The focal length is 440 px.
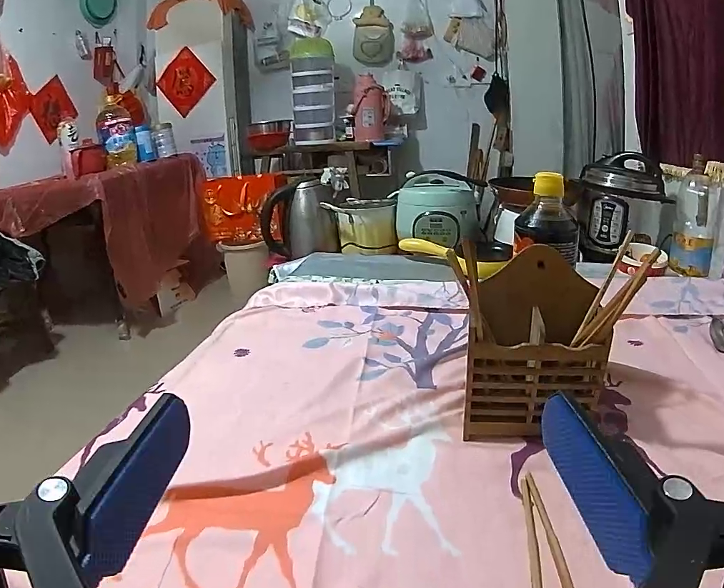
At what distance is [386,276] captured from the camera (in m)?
0.937

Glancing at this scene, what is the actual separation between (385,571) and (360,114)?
7.272ft

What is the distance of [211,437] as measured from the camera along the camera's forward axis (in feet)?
1.504

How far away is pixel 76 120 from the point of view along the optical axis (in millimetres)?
2247

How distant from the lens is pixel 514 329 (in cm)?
44.6

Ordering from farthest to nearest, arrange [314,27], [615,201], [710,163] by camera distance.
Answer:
[314,27], [615,201], [710,163]

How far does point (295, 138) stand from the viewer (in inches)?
89.89

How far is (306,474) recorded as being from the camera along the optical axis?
15.99 inches

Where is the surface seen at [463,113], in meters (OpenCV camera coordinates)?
(0.603, -1.069, 2.407)

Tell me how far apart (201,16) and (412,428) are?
2.624 meters

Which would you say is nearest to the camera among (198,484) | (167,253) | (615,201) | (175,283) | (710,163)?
(198,484)

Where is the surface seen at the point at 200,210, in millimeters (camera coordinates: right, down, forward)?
(-854, -434, 2183)

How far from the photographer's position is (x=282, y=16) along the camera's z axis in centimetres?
234.9

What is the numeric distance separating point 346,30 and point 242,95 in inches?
30.08

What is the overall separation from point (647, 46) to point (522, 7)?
1337mm

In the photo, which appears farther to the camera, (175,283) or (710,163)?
(175,283)

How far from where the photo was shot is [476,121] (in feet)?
7.913

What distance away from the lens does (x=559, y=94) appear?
2.077m

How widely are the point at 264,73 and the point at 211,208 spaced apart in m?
1.025

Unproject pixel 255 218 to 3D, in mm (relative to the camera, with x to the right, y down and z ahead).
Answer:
(-538, -375, 2152)

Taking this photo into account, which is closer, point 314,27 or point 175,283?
point 175,283

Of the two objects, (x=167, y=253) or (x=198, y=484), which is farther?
(x=167, y=253)

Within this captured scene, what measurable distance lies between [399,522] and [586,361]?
232 millimetres
